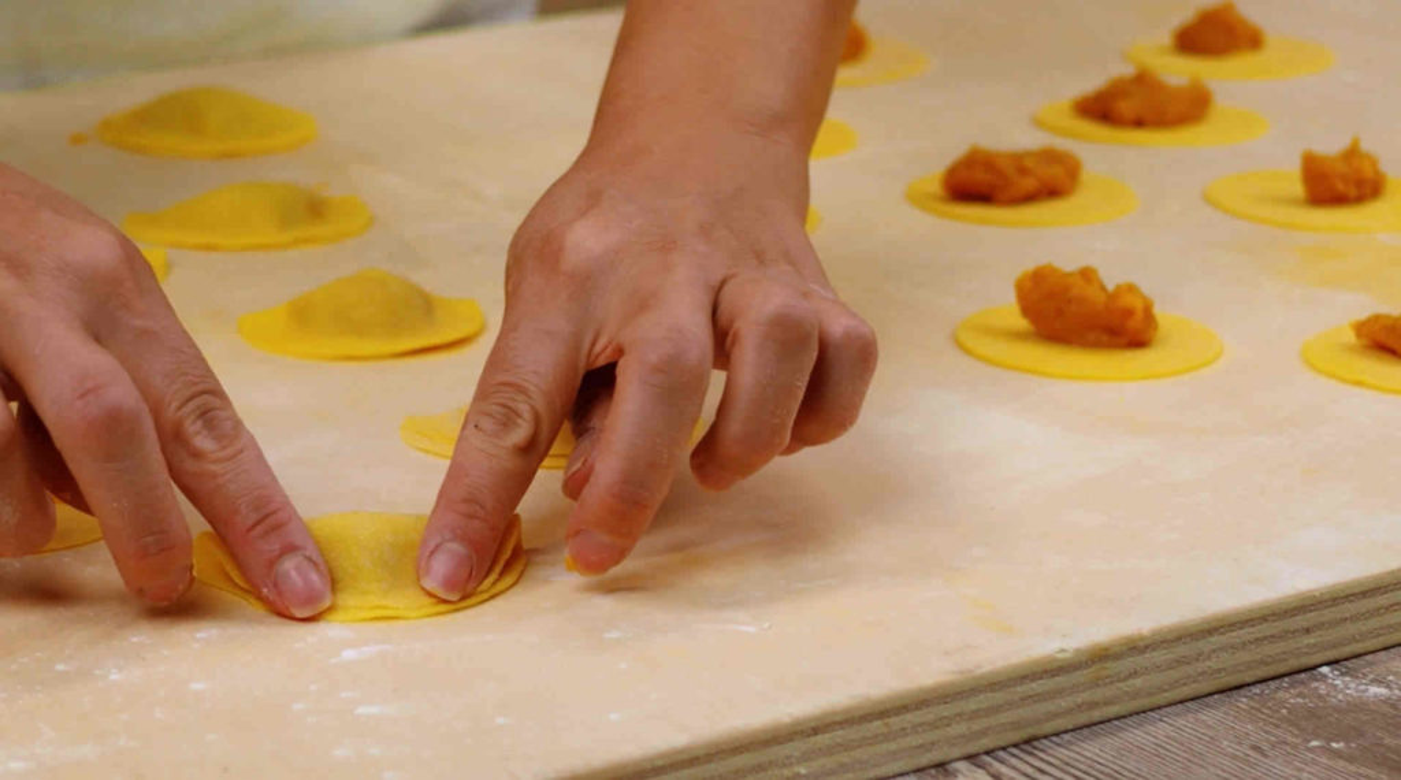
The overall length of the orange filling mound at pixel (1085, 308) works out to 3.9 centimetres.
